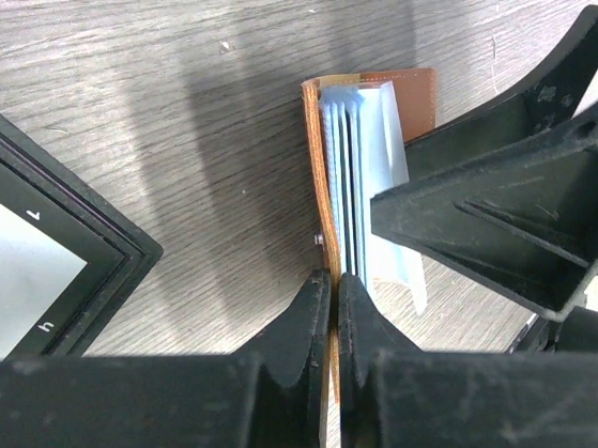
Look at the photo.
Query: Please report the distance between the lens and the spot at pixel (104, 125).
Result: Depth: 0.142 m.
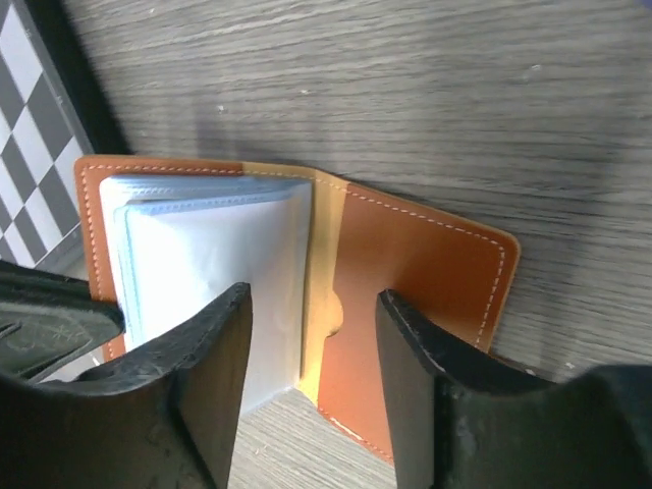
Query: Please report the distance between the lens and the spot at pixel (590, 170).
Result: Depth: 0.108 m.
